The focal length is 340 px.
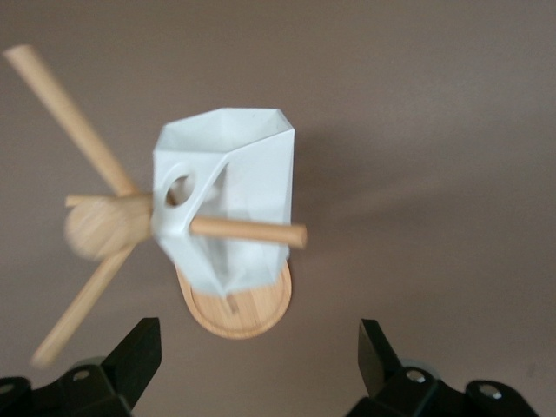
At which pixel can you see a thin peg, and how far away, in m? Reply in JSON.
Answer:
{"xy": [248, 230], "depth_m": 0.153}

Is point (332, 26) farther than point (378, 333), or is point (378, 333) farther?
point (332, 26)

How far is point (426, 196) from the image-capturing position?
436 millimetres

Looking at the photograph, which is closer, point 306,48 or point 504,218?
point 306,48

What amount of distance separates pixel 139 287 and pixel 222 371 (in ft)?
0.514

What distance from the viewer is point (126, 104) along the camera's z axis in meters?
0.408

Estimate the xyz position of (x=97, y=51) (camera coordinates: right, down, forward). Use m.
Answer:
(-0.220, -0.193, 0.401)

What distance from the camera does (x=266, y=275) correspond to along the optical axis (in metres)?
0.209

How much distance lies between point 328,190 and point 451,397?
0.339 meters

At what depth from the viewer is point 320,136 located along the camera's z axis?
1.387 feet

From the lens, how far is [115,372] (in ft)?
0.372

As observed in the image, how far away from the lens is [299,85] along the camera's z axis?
16.36 inches

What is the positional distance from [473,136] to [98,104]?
472 mm

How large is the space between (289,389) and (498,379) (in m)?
0.291

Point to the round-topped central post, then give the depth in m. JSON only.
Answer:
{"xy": [98, 230], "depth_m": 0.133}

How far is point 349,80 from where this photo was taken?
1.370 feet

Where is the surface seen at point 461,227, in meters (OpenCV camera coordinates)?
(0.239, 0.020, 0.441)

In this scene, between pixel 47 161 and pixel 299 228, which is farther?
pixel 47 161

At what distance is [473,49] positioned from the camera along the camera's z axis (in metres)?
0.420
